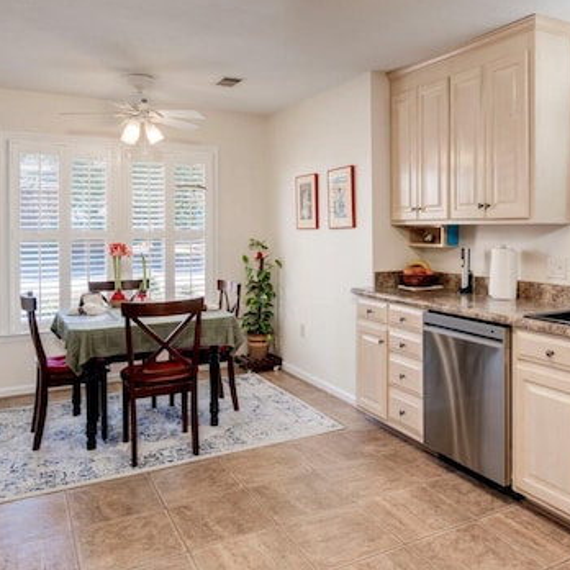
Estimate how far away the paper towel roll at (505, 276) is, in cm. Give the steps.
Edges: (505, 246), (501, 300)
Real size ≈ 33.2 cm
Apparent size = √((505 - 501)² + (300 - 246)²) = 54 px
Focal length ≈ 560 px
Distance = focal length · real size / apparent size = 560 · 33.2 / 54 = 344.3 cm
